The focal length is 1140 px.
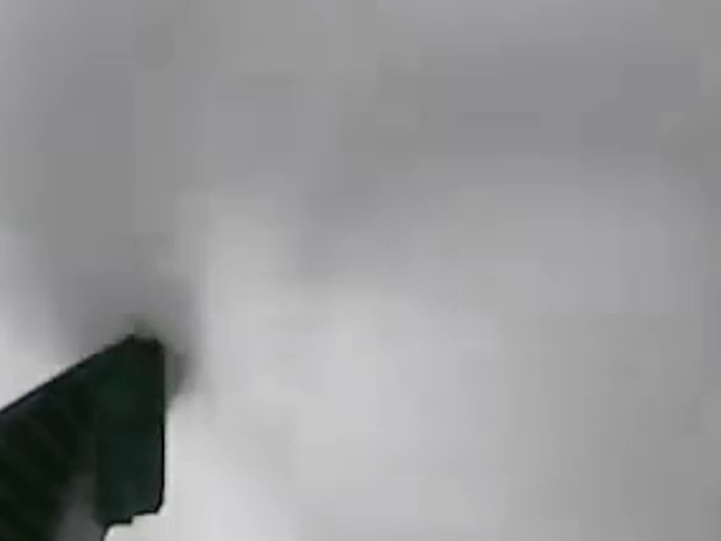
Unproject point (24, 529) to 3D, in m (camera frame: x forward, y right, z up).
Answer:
(0.100, -0.030, -0.023)

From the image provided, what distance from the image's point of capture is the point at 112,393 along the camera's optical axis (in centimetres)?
11.8

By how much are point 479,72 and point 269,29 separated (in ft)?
0.073

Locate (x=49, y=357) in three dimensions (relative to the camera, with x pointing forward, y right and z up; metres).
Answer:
(0.137, -0.038, -0.011)

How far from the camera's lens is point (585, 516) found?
0.160 metres

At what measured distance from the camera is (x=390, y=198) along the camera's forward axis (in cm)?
12.7

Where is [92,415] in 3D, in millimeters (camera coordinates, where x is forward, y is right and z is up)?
(116, -27, -15)

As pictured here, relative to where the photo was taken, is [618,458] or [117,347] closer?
[117,347]

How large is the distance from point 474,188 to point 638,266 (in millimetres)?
22

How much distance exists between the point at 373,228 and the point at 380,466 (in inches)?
1.48

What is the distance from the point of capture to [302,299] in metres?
0.135

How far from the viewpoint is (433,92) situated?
0.393 ft

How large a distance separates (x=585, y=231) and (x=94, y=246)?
5.6 cm

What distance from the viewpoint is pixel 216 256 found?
130 mm

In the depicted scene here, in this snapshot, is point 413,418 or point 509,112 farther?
point 413,418

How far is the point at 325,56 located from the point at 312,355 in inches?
1.57

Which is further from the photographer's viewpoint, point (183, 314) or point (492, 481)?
point (492, 481)

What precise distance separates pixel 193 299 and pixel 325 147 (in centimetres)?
2.5

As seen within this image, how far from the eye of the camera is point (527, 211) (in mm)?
130

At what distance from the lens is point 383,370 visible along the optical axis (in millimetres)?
142

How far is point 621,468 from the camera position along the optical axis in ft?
0.508
